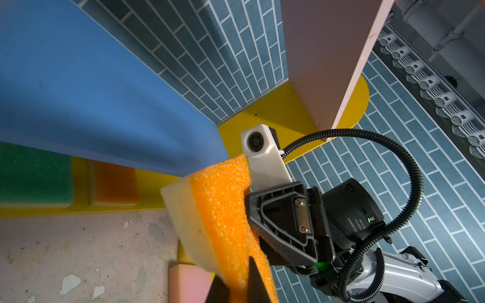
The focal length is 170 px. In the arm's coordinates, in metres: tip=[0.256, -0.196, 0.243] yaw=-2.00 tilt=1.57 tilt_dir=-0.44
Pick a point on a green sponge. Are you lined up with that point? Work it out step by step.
Green sponge: pixel (34, 178)
Spot straight below the gripper: below the image
Gap right in the image ≈ -0.106 m
Gap up in the image ≈ 0.109 m
Image right, in the arm's axes = (cos(yaw), sin(yaw)) = (cos(-2.00), sin(-2.00)) = (-0.416, -0.909)
Image up, in the arm's axes = (-sin(yaw), cos(yaw)) = (0.909, -0.416)
Move = gap right · image right + gap up · image up = -0.106 · (-0.416, -0.909) + 0.109 · (0.909, -0.416) = (0.143, 0.051) m
Goal = tip + move = (0.256, -0.196) + (0.143, 0.051) = (0.399, -0.145) m
Length of the move = √(0.143² + 0.051²) = 0.152 m
Lined up (within 0.02 m)? 0.152 ≥ 0.02, so no
